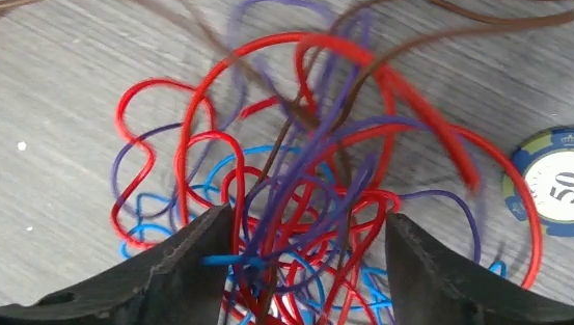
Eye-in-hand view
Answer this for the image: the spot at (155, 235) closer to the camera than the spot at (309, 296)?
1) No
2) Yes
1)
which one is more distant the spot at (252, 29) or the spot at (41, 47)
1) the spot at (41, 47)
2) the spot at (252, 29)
1)
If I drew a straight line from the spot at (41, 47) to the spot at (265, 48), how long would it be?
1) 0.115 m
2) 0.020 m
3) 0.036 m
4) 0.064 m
1)
